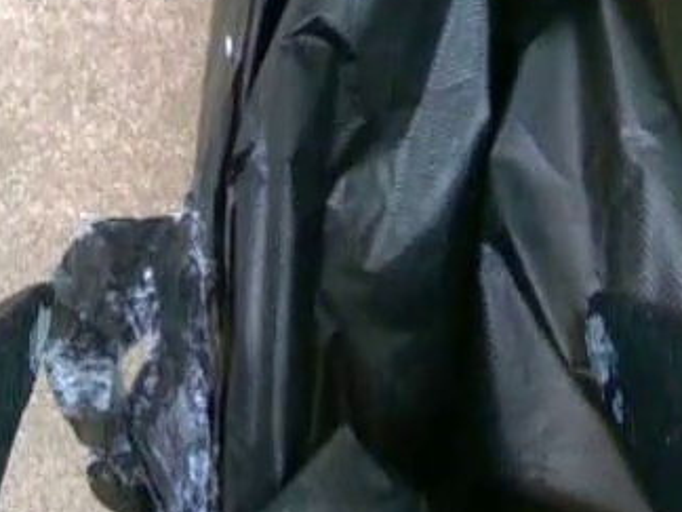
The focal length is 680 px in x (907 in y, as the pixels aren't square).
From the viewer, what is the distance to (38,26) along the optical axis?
1.241 ft

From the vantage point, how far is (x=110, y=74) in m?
0.385

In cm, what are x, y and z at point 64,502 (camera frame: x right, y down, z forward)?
(-15.0, 10.0, 35.0)

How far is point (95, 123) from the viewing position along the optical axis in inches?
14.96

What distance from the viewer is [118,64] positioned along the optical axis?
38.7 cm

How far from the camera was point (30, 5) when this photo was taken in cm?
37.9

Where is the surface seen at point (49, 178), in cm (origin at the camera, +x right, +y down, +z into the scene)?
(-16.5, -3.3, 37.0)

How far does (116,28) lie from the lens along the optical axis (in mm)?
389

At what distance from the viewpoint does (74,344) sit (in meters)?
0.134

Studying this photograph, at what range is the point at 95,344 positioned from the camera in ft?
0.437

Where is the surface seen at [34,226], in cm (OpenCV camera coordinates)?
(-17.1, -1.3, 36.5)

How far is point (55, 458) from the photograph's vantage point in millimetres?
352
